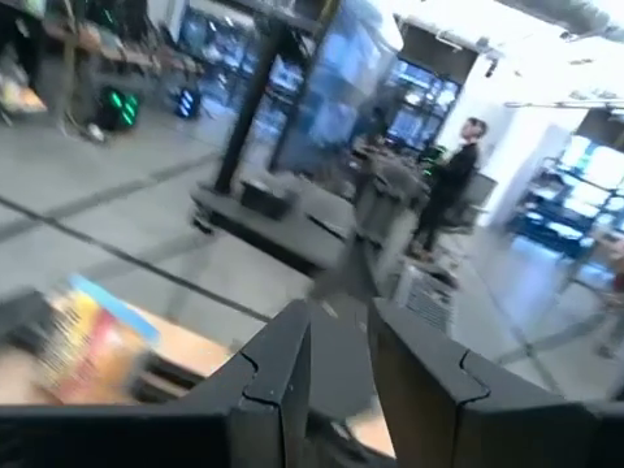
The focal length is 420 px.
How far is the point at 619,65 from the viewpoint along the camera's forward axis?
14.326 ft

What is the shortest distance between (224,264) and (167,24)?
12.550ft

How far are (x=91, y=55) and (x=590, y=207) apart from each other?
5.71 meters

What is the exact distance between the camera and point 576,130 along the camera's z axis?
4.98 m

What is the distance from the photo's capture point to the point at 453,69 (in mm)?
5216

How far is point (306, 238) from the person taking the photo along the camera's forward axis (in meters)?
0.94

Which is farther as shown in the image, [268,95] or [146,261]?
[146,261]

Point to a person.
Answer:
(458, 164)

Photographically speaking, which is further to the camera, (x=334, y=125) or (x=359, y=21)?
(x=334, y=125)

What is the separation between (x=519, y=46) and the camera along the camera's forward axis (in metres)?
5.00

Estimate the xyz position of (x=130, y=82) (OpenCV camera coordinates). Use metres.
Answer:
(-2.037, -1.699, 4.649)

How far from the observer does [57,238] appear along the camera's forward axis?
2.33 metres

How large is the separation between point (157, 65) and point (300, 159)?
5.04 metres

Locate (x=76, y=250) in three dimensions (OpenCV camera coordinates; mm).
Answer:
(-1329, 91, 2312)

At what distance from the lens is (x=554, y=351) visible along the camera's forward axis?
11.940 ft

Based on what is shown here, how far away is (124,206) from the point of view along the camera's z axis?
3.04 m

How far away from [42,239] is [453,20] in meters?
4.87

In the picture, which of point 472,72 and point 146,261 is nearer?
point 146,261
